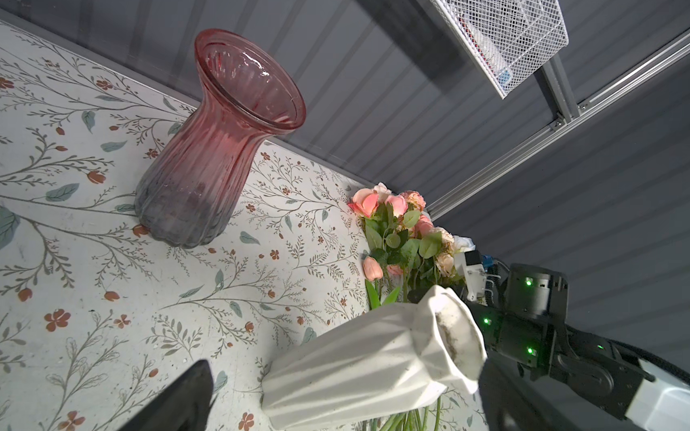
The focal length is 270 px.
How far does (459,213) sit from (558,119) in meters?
0.358

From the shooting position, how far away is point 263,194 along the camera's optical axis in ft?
1.541

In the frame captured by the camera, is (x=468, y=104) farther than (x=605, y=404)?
Yes

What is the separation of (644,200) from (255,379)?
84.7 centimetres

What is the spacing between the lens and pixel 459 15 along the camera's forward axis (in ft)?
1.155

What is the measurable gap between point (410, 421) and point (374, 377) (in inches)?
12.11

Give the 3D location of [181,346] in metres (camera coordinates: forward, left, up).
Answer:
(0.286, 0.173, -0.130)

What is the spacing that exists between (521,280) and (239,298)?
1.138ft

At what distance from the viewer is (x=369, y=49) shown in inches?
19.43

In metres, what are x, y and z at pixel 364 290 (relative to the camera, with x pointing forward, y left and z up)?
(0.522, -0.037, -0.135)

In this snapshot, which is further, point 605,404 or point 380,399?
point 605,404

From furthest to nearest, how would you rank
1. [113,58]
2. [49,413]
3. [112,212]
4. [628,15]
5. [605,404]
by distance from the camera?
1. [628,15]
2. [113,58]
3. [112,212]
4. [605,404]
5. [49,413]

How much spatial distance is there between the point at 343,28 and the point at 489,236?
0.681 metres

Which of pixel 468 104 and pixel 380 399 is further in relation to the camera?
pixel 468 104

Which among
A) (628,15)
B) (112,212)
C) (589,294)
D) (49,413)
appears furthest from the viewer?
(589,294)

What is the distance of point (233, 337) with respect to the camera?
1.064 feet

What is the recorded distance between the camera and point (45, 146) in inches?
11.60

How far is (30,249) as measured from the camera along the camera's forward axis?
9.74 inches

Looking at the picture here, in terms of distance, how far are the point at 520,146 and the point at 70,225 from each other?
3.182ft

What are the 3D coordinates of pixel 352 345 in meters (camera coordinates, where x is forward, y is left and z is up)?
(0.228, -0.007, -0.103)

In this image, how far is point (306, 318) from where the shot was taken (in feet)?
1.322

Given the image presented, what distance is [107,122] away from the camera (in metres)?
0.352

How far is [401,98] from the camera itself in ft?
1.935
